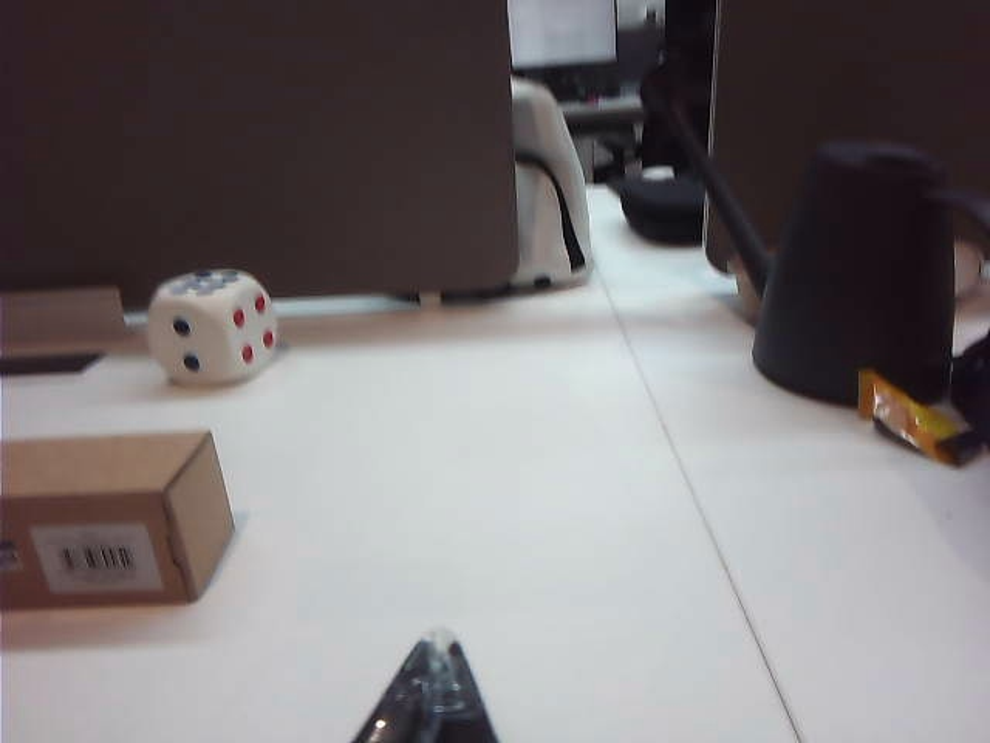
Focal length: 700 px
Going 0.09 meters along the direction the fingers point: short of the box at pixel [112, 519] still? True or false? true
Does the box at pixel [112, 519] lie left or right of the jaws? left
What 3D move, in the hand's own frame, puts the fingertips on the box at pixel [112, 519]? left by 0.190 meters, down by 0.165 meters, forward by 0.194 meters
